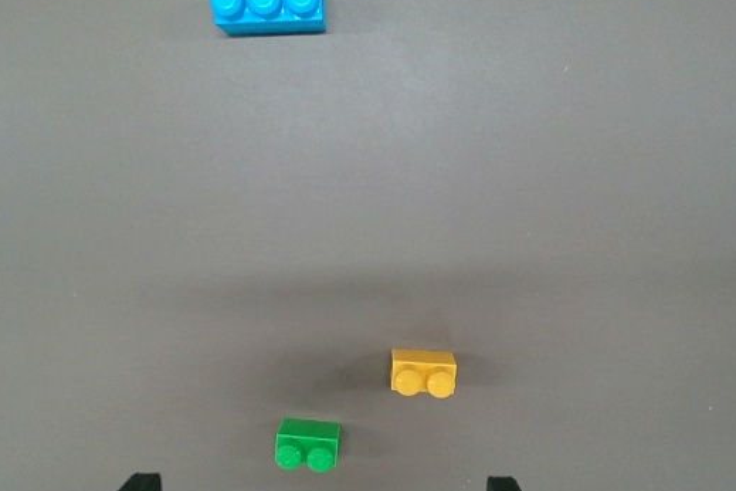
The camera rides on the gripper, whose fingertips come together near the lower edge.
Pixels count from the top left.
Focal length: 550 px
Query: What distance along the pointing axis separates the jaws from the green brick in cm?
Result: 37.5 cm
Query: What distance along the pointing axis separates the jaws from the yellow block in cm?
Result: 36.1 cm
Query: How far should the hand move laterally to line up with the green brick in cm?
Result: 4.4 cm to the left
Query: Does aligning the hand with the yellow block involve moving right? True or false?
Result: True
